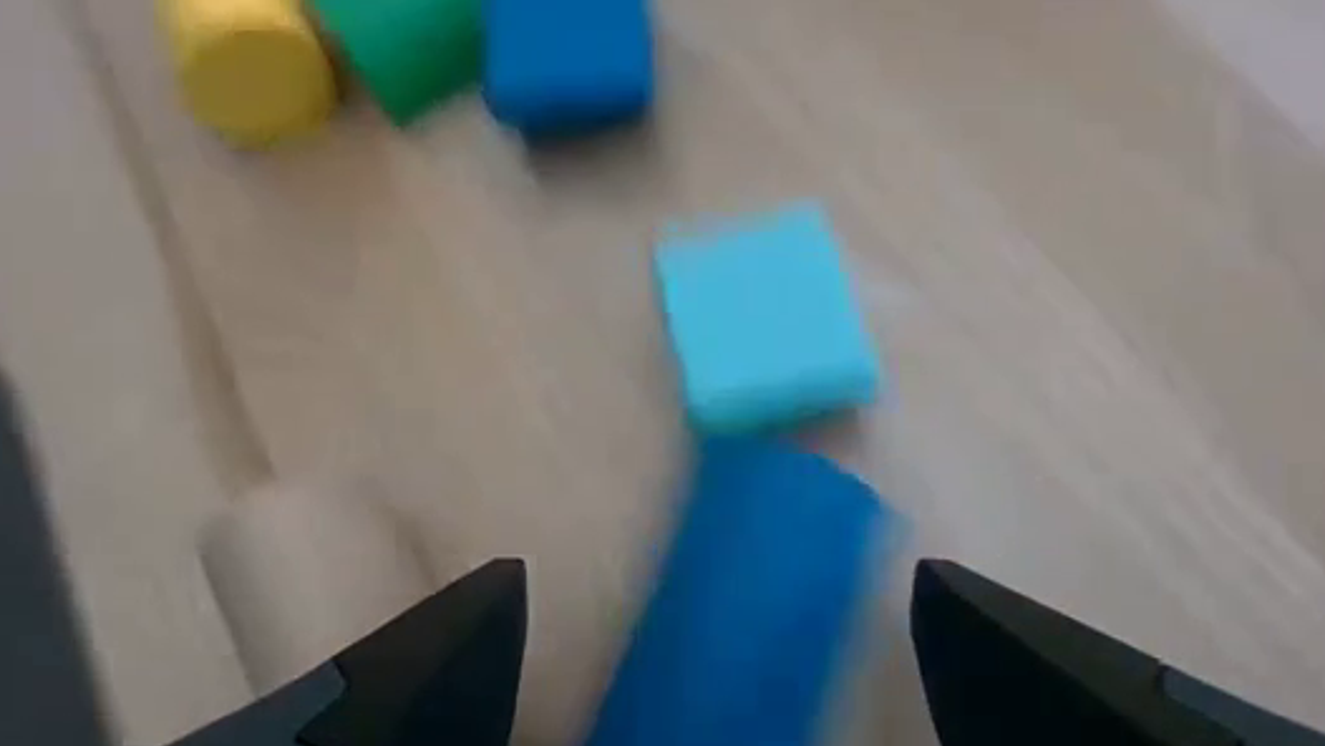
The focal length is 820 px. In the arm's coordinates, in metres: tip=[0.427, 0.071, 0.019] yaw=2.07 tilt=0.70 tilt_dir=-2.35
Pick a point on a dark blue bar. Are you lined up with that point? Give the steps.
Dark blue bar: pixel (711, 659)
Spot straight below the gripper: (728, 591)
Offset right in the image ≈ -0.002 m
Offset up in the image ≈ -0.010 m
Image right, in the arm's axes = (cos(yaw), sin(yaw)) = (cos(2.07), sin(2.07)) = (-0.479, 0.878)
Image up, in the arm's axes = (-sin(yaw), cos(yaw)) = (-0.878, -0.479)
Move = offset right × image right + offset up × image up = -0.002 × (-0.479, 0.878) + (-0.010) × (-0.878, -0.479) = (0.010, 0.003) m
Target = tip + move = (0.427, 0.071) + (0.010, 0.003) = (0.437, 0.074) m
Distance to move = √(0.010² + 0.003²) = 0.010 m
Lined up (within 0.02 m)? 0.010 < 0.02, so yes
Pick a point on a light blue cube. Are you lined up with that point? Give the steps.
Light blue cube: pixel (769, 311)
Spot straight below the gripper: (728, 591)
Offset right in the image ≈ 0.007 m
Offset up in the image ≈ 0.043 m
Image right, in the arm's axes = (cos(yaw), sin(yaw)) = (cos(2.07), sin(2.07)) = (-0.479, 0.878)
Image up, in the arm's axes = (-sin(yaw), cos(yaw)) = (-0.878, -0.479)
Move = offset right × image right + offset up × image up = 0.007 × (-0.479, 0.878) + 0.043 × (-0.878, -0.479) = (-0.041, -0.014) m
Target = tip + move = (0.427, 0.071) + (-0.041, -0.014) = (0.386, 0.057) m
Distance to move = √((-0.041)² + (-0.014)²) = 0.043 m
Lined up (within 0.02 m)? 0.043 ≥ 0.02, so no
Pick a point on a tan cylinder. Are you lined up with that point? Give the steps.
Tan cylinder: pixel (298, 568)
Spot straight below the gripper: (728, 591)
Offset right in the image ≈ -0.061 m
Offset up in the image ≈ 0.003 m
Image right, in the arm's axes = (cos(yaw), sin(yaw)) = (cos(2.07), sin(2.07)) = (-0.479, 0.878)
Image up, in the arm's axes = (-sin(yaw), cos(yaw)) = (-0.878, -0.479)
Move = offset right × image right + offset up × image up = -0.061 × (-0.479, 0.878) + 0.003 × (-0.878, -0.479) = (0.027, -0.055) m
Target = tip + move = (0.427, 0.071) + (0.027, -0.055) = (0.454, 0.016) m
Distance to move = √(0.027² + (-0.055)²) = 0.061 m
Lined up (within 0.02 m)? 0.061 ≥ 0.02, so no
